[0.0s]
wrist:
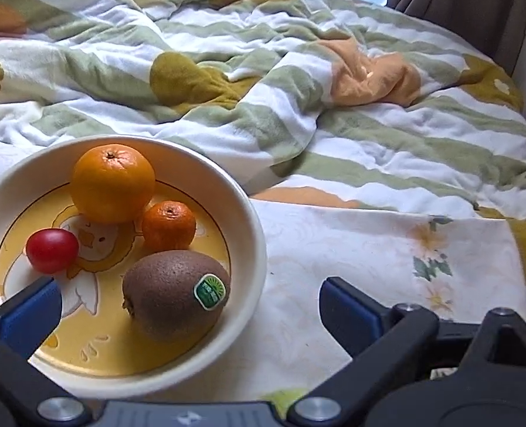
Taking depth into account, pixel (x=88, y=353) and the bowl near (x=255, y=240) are 12.3 centimeters apart.
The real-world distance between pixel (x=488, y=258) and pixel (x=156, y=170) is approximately 27.8 centimeters.
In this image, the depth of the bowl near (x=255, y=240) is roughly 27.2 centimeters.
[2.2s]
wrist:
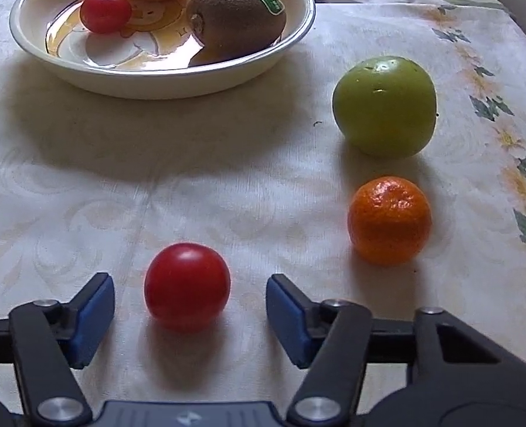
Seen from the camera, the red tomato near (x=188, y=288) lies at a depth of 14.3 centimeters.
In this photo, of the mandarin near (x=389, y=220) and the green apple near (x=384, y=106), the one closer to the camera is the mandarin.
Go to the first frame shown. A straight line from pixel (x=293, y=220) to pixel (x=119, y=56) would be 50.1 centimeters long.
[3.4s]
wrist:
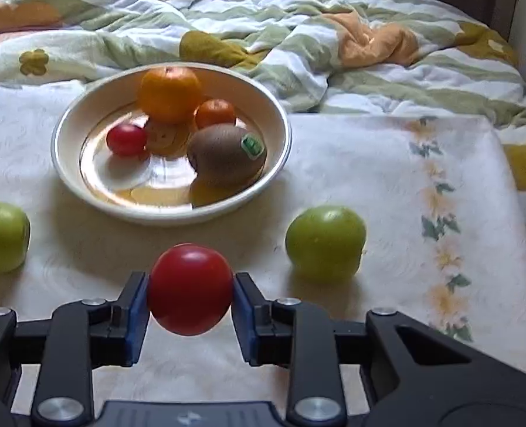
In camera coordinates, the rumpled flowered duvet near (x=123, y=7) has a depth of 87.6 centimeters.
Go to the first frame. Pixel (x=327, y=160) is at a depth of 66.5 centimeters.
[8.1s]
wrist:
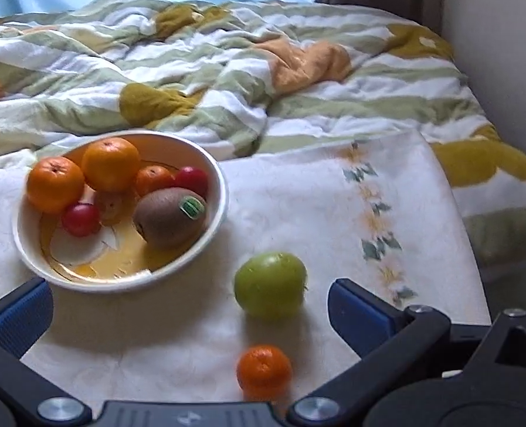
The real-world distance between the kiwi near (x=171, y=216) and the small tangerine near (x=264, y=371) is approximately 14.3 centimeters.
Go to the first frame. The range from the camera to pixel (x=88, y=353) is 23.2 centimeters.
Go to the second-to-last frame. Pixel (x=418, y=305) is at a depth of 29.3 centimeters.
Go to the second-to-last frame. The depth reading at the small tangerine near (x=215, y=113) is 35.8 centimeters.
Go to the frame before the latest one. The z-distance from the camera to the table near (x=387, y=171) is 37.7 centimeters.
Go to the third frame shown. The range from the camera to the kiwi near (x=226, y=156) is 31.3 centimeters.
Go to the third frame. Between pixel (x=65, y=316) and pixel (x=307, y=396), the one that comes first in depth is pixel (x=307, y=396).
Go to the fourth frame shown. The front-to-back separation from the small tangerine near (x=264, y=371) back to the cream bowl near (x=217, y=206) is 9.8 centimeters.
